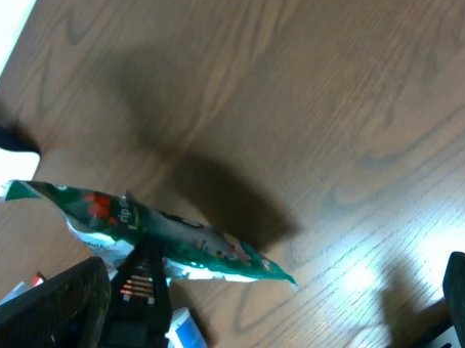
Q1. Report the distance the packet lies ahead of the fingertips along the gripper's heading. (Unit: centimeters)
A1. 17.0 centimeters

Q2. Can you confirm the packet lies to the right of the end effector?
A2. no

